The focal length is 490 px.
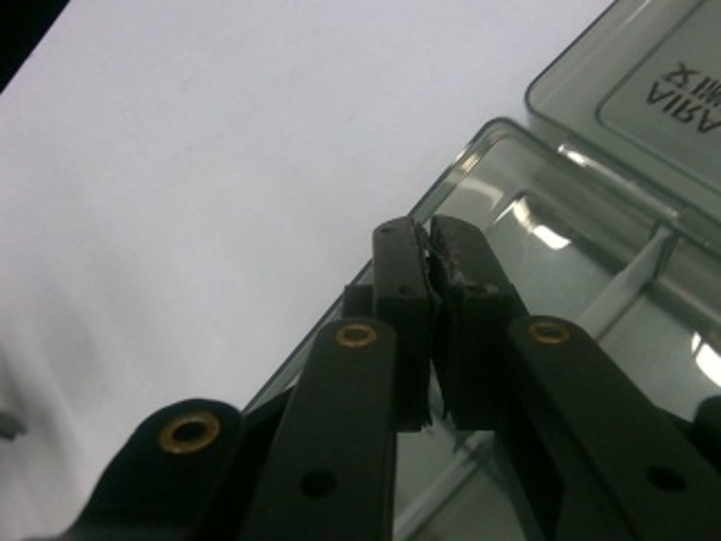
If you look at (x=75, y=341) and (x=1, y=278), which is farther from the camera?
(x=1, y=278)

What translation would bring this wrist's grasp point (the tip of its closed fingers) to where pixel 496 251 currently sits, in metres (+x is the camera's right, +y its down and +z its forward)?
(0.029, -0.013, 0.043)

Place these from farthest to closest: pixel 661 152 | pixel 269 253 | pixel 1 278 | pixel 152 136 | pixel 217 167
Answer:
pixel 1 278 → pixel 152 136 → pixel 217 167 → pixel 269 253 → pixel 661 152

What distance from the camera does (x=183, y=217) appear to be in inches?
8.91

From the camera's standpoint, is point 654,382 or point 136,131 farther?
point 136,131

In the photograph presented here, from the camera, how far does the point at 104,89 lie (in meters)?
0.28

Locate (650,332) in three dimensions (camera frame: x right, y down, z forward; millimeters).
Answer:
(80, 17, 130)

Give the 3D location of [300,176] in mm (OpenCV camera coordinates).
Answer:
(-24, -38, 200)

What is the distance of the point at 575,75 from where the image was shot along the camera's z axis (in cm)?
13.6

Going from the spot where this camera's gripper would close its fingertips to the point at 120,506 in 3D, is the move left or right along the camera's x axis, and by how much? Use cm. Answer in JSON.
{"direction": "left", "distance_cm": 3.8}

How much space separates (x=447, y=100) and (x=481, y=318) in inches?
4.77

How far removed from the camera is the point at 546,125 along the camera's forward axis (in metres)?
0.14

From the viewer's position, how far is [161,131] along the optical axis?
24.9 cm

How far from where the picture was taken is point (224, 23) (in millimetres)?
246

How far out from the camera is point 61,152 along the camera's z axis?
0.938 ft

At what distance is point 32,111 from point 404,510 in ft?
1.05

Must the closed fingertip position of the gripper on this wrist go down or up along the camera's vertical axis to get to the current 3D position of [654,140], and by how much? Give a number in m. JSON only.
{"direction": "up", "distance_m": 0.040}

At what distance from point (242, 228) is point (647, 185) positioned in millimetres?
151

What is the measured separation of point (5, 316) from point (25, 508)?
0.334 feet

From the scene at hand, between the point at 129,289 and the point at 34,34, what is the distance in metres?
0.22

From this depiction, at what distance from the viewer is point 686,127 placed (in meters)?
0.12

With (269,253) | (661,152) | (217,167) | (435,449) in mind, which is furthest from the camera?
(217,167)

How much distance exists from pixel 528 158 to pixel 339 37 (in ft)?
0.34

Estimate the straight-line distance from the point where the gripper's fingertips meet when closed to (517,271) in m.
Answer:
0.05

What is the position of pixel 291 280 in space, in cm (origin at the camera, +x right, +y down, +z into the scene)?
(-2.6, 0.4, 19.0)

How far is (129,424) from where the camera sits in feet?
0.70

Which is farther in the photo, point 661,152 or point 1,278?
point 1,278
